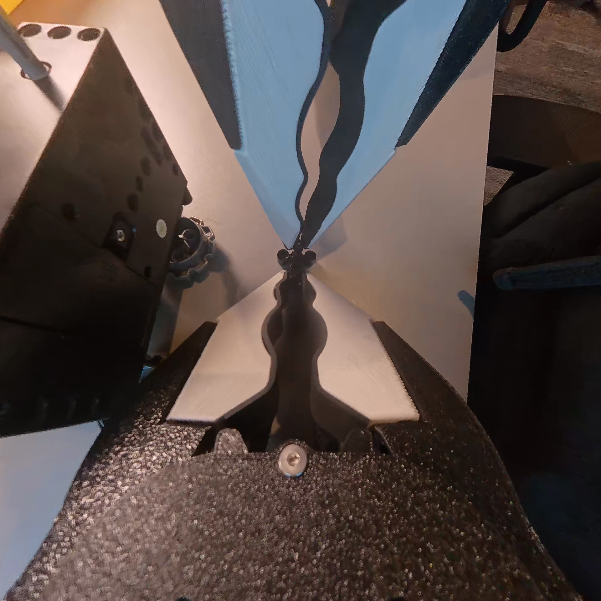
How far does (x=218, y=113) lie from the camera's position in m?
0.073

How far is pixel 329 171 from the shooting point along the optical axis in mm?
104

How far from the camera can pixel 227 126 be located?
0.076 metres

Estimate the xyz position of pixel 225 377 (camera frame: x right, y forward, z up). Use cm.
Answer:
(-2.2, 7.5, -2.3)

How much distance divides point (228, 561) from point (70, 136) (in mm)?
96

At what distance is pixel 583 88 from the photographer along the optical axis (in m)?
1.209

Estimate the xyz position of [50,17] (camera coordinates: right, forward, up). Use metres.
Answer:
(-0.189, 0.190, 0.213)

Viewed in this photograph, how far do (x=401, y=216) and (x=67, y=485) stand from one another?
238 millimetres

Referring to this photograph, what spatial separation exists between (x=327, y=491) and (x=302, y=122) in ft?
0.325

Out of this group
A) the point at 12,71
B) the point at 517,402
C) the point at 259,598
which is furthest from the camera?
the point at 517,402

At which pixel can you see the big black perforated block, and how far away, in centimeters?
(97, 195), 7.1 centimeters

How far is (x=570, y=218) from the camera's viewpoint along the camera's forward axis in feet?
0.500

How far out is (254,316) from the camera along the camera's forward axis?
99mm

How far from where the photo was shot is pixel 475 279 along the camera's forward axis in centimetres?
16.4

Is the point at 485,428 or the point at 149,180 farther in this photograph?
the point at 485,428

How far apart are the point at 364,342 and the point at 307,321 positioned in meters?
0.065

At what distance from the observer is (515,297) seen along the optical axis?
0.142 m

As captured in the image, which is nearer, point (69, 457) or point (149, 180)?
point (149, 180)
